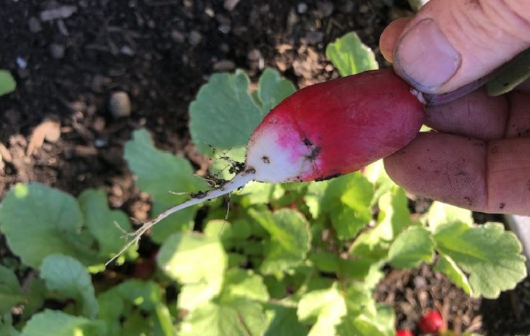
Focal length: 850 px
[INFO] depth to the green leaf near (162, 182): 35.1 cm.
